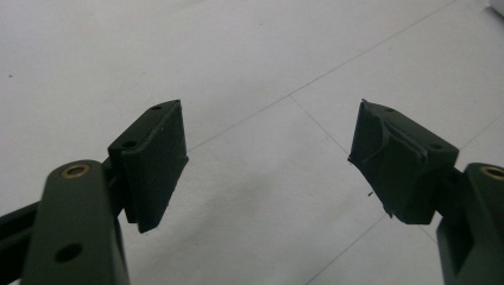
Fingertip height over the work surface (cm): 4.4
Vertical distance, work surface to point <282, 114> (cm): 0.0
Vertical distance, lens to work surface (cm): 13.5
